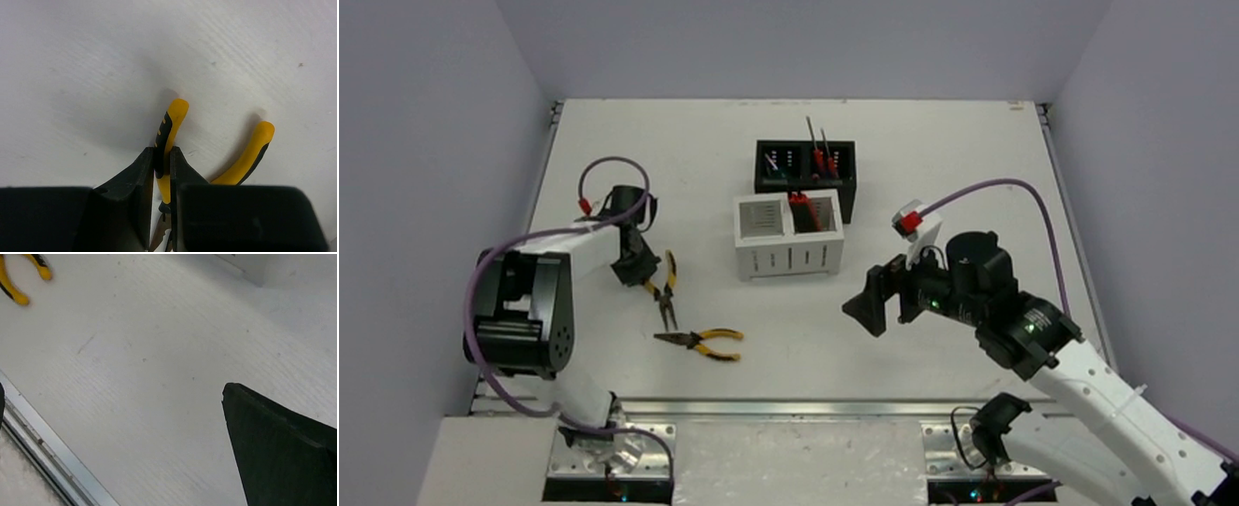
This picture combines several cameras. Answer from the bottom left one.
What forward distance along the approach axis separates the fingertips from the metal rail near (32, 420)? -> 10.4 cm.
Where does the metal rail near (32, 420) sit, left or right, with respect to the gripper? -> Left.
